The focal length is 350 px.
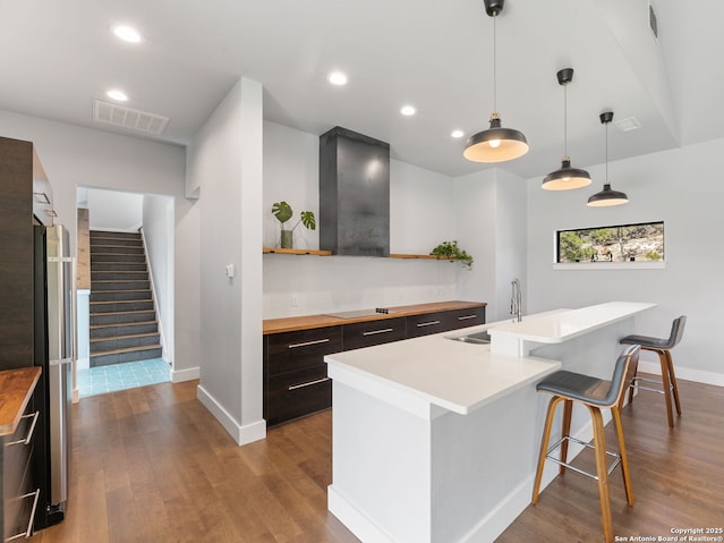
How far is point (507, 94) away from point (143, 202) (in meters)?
7.33

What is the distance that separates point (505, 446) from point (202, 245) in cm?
315

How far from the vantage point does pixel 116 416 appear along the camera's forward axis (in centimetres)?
317

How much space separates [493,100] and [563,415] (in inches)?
101

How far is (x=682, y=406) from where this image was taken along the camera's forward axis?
339 centimetres

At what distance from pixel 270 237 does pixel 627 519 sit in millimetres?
3361

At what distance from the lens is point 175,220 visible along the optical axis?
4.15m

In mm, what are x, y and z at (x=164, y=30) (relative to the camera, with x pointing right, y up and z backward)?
(-1224, 1499, -2170)

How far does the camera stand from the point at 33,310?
1.74 meters

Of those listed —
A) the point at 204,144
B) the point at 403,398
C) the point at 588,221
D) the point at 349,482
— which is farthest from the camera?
the point at 588,221

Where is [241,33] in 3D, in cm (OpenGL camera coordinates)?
(-76, 151, -221)

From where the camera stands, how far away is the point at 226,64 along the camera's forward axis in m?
2.53

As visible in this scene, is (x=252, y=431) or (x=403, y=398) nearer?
(x=403, y=398)

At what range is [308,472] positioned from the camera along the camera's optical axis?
2.31 m

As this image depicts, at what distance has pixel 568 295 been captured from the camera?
5098 mm

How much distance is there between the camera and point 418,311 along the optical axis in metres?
4.11

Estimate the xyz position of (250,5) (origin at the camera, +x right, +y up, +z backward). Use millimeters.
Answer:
(-627, 1505, -1976)

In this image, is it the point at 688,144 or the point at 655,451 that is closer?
the point at 655,451

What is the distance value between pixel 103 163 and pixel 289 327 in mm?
2712

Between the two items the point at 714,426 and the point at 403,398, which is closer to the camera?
the point at 403,398

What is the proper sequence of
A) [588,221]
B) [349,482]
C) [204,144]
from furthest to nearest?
[588,221] → [204,144] → [349,482]

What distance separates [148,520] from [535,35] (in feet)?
11.9

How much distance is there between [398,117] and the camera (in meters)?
3.42
